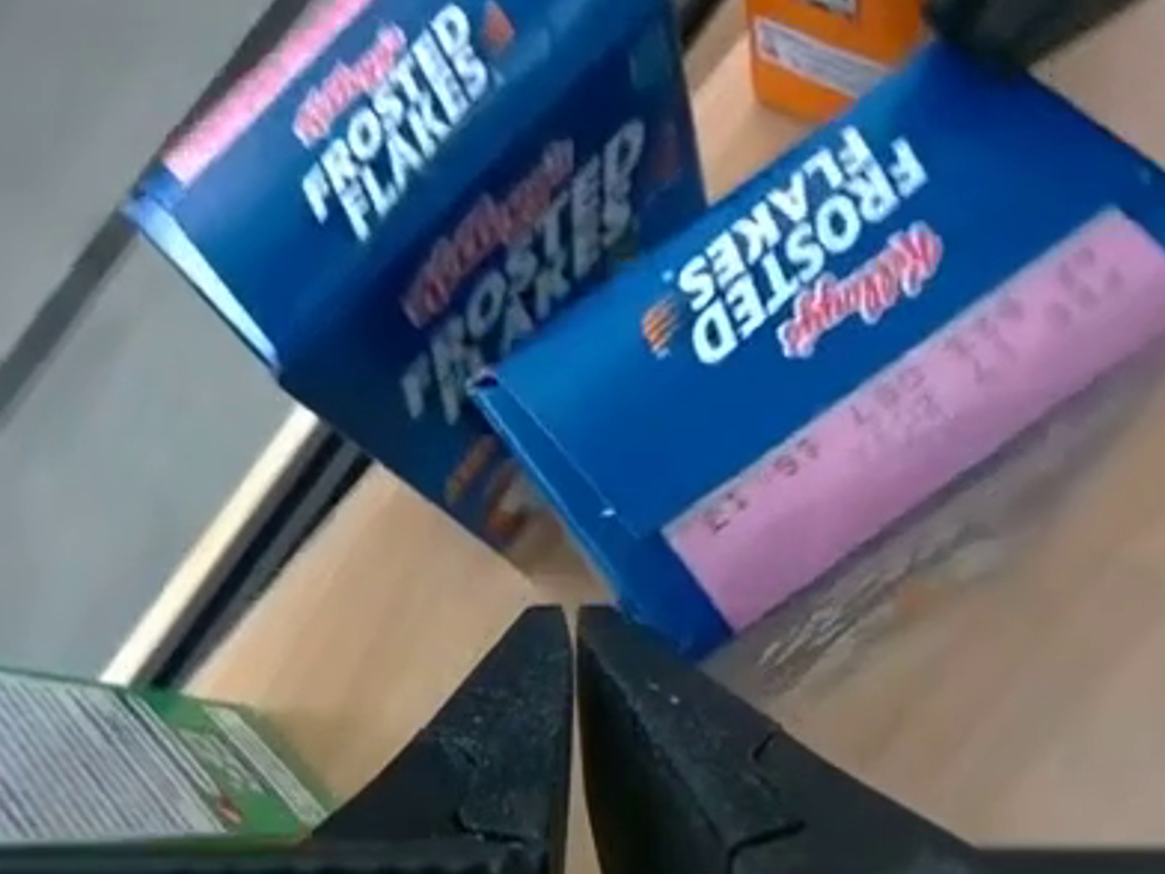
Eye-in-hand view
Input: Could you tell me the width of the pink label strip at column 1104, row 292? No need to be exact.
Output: roughly 12 mm
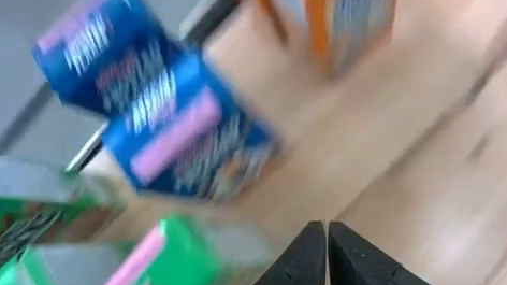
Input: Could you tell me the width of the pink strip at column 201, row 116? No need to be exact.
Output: roughly 13 mm
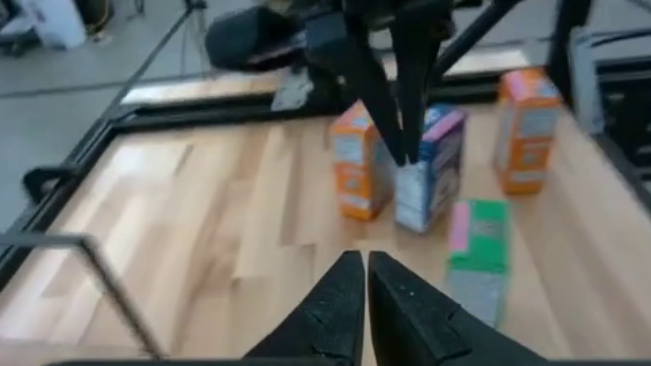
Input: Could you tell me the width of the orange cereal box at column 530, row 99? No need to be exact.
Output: roughly 56 mm
